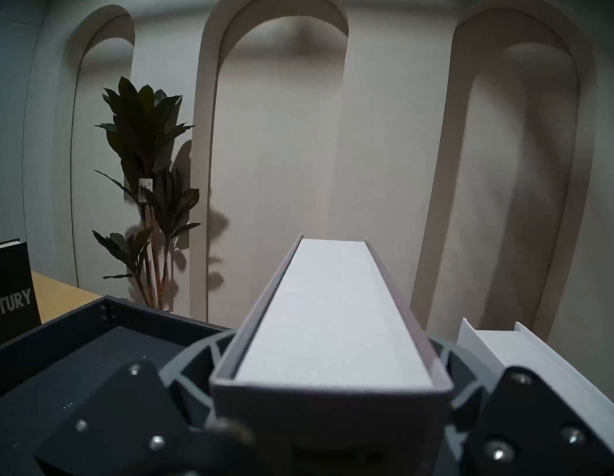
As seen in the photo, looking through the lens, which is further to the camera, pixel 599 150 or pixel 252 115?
pixel 252 115

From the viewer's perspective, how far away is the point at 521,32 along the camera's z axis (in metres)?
1.21

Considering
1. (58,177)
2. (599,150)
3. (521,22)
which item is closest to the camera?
(599,150)

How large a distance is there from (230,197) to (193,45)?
0.88 metres

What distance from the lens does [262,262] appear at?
1797 millimetres

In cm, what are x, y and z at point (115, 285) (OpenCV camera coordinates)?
(-149.8, 36.5, 212.8)

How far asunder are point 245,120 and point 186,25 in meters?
0.62

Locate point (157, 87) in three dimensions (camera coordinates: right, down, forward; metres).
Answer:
(-0.864, -0.860, 1.543)

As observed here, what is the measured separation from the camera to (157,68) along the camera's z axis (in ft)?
5.00

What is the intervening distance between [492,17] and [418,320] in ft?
5.79

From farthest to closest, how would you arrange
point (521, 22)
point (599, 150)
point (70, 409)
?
point (521, 22) → point (599, 150) → point (70, 409)

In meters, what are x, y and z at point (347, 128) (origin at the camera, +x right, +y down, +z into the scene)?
(0.191, -0.528, 1.352)

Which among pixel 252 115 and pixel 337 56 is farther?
pixel 252 115

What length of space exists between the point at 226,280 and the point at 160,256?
43.2 cm

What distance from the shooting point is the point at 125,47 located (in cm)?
174.8

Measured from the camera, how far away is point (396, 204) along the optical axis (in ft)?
4.46

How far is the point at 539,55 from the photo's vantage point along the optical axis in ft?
3.96

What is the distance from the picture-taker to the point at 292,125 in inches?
62.85

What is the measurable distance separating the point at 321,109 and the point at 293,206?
22.37 inches

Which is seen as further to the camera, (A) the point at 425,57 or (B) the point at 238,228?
(B) the point at 238,228

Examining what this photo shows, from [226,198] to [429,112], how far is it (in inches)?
48.88

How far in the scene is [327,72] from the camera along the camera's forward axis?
149.7 cm

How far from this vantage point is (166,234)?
160.3 centimetres
